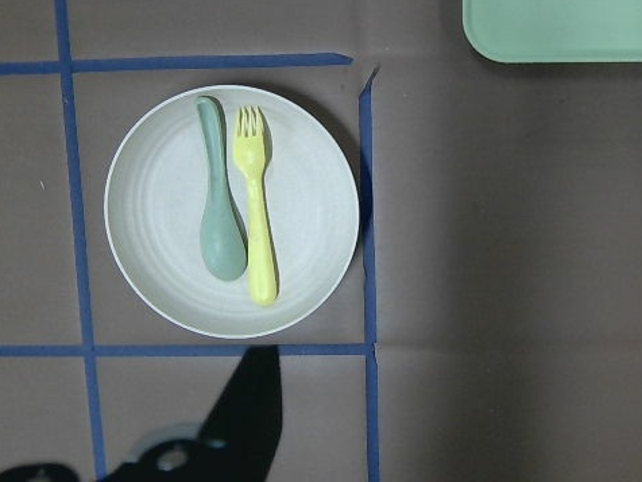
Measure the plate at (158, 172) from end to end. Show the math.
True span ≈ 20.3 cm
Edge pixels: (104, 211), (358, 211)
Apparent span = 358 - 104 = 254 px
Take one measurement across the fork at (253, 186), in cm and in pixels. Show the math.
True span ≈ 16.1 cm
Edge pixels: (246, 106), (265, 305)
Apparent span = √((265 - 246)² + (305 - 106)²) = 200 px
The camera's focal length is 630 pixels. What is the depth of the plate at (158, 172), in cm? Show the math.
Distance = focal length · true span / apparent span = 630 · 20.3 / 254 = 50.4 cm
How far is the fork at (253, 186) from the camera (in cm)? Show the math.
Distance = focal length · true span / apparent span = 630 · 16.1 / 200 = 50.7 cm
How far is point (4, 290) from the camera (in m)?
0.53
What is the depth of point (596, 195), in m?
0.50
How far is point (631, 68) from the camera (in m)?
0.49
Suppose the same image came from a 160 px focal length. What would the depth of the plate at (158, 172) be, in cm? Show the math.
Distance = focal length · true span / apparent span = 160 · 20.3 / 254 = 12.8 cm
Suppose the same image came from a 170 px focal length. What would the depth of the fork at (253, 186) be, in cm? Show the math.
Distance = focal length · true span / apparent span = 170 · 16.1 / 200 = 13.7 cm
